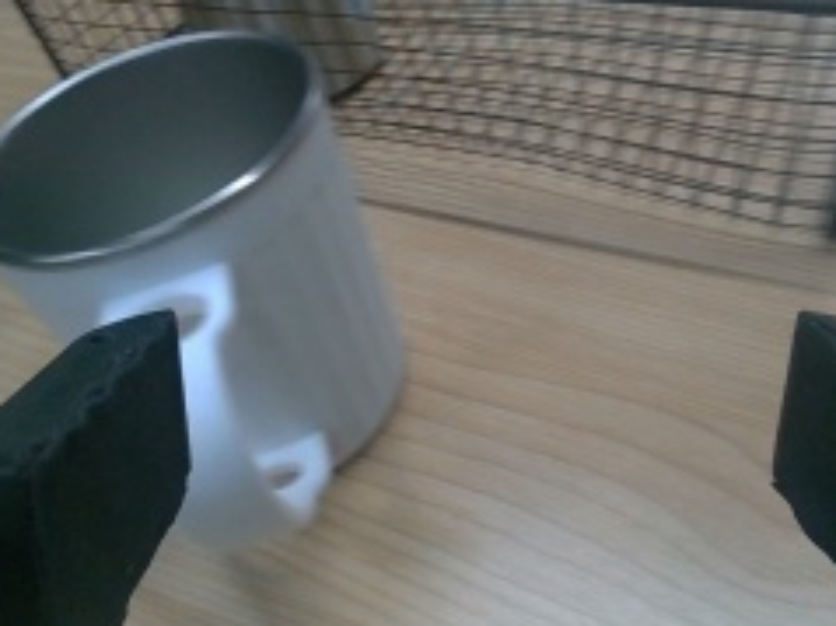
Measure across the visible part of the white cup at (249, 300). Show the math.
Actual size ≈ 12.7 cm
Edges: (78, 70), (360, 449)
Size in pixels = √((360 − 78)² + (449 − 70)²) = 472 px
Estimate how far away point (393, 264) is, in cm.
27.5
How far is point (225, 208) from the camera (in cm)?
14.5
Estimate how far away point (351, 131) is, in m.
0.339
